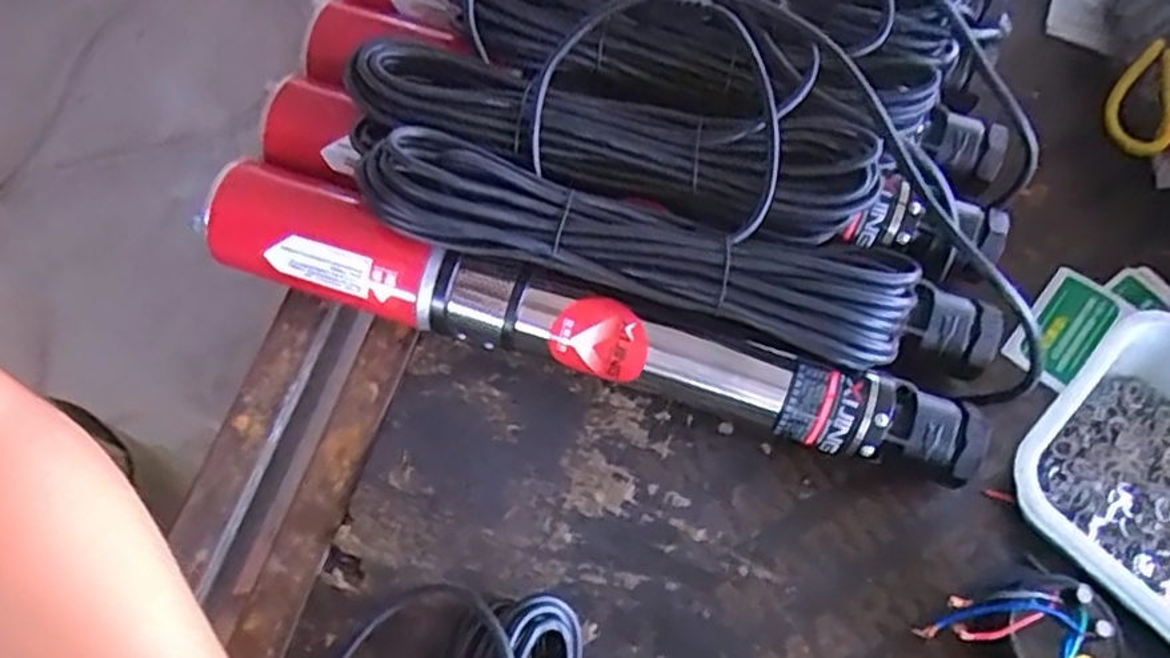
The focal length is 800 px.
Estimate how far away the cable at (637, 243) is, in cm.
50.0
